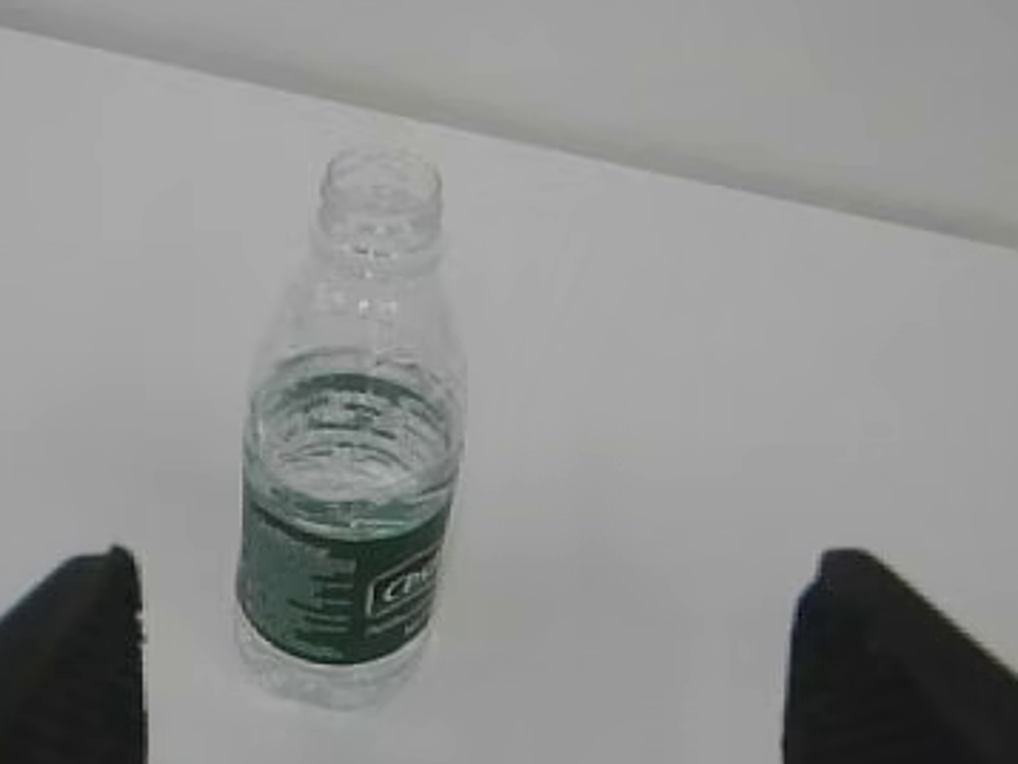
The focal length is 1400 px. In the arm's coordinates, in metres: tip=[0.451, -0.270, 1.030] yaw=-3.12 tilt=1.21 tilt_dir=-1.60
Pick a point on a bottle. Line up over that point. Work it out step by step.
Bottle: at (357, 383)
Going straight down, the gripper lands: below the image
Error right in the image ≈ 0.001 m
Error up in the image ≈ 0.171 m
Image right, in the arm's axes = (cos(yaw), sin(yaw)) = (cos(-3.12), sin(-3.12)) = (-1.000, -0.022)
Image up, in the arm's axes = (-sin(yaw), cos(yaw)) = (0.022, -1.000)
Move = error right · image right + error up · image up = 0.001 · (-1.000, -0.022) + 0.171 · (0.022, -1.000) = (0.003, -0.171) m
Target = tip + move = (0.451, -0.270) + (0.003, -0.171) = (0.454, -0.441) m
Length of the move = √(0.003² + (-0.171)²) = 0.171 m
Lined up before moving (within 0.02 m)? 0.171 ≥ 0.02, so no
